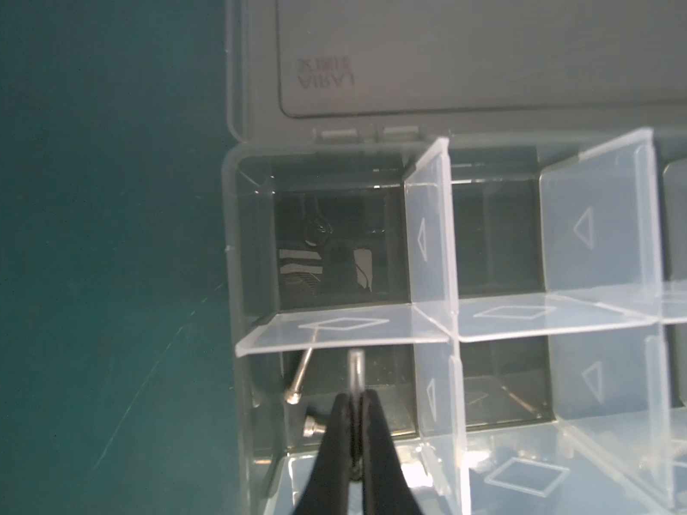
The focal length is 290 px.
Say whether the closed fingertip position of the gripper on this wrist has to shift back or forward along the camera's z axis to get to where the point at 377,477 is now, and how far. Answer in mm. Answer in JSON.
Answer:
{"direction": "back", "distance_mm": 28}

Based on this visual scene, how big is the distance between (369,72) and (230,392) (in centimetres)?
16.8

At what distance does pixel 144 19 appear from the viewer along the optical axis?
149mm

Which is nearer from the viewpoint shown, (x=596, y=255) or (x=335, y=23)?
(x=596, y=255)

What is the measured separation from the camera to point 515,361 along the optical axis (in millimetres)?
149

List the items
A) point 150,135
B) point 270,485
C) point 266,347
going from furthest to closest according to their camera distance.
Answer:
1. point 150,135
2. point 270,485
3. point 266,347

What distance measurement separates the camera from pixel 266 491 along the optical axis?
4.86 inches

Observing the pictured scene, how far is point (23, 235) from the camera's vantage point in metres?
0.151

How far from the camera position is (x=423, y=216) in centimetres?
11.4

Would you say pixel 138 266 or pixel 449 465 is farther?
pixel 138 266

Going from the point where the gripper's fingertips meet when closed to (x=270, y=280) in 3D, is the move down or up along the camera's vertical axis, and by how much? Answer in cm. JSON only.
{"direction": "up", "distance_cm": 3.8}

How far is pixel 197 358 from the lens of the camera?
152mm

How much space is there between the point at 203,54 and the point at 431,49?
11.7 centimetres

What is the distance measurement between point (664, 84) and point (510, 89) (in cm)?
8.4

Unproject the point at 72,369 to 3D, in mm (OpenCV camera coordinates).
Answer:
(-136, 53, 152)

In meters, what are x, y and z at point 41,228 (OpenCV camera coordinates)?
(-0.152, -0.014, 0.151)

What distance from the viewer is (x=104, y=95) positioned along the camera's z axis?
0.491 ft

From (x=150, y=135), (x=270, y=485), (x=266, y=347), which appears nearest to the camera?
(x=266, y=347)

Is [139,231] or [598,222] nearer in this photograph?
[598,222]

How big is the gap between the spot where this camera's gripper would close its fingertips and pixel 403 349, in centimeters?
6.0

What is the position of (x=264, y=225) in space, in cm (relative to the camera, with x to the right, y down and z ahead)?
(-4.0, -1.6, 14.9)

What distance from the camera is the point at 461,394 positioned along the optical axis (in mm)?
97

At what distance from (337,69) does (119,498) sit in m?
0.230

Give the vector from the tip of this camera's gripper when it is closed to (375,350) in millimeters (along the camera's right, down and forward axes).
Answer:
(13, -4, 53)

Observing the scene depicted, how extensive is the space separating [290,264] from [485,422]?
0.416 ft

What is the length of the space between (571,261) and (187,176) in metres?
0.190

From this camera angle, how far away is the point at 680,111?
0.145 m
